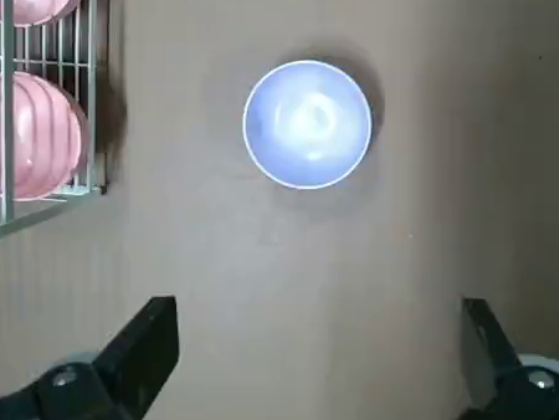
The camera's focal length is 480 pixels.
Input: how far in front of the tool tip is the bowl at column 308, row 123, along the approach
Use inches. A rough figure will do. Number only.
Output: 16
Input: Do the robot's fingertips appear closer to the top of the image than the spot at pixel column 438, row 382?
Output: yes
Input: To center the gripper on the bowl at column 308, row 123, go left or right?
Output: left
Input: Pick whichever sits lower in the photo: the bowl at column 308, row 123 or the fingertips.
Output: the fingertips
